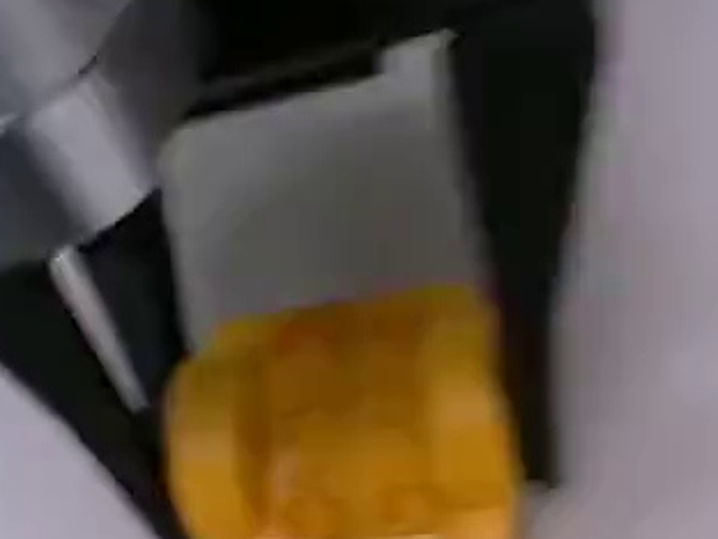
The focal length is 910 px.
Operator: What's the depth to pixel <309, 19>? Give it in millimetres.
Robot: 113
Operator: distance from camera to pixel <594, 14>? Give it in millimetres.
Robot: 106
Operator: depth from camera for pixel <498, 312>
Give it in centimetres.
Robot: 13
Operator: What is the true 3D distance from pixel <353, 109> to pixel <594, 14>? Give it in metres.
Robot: 0.10
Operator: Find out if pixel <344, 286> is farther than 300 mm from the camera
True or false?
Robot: false
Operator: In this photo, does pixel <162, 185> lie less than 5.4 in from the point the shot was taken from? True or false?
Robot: false
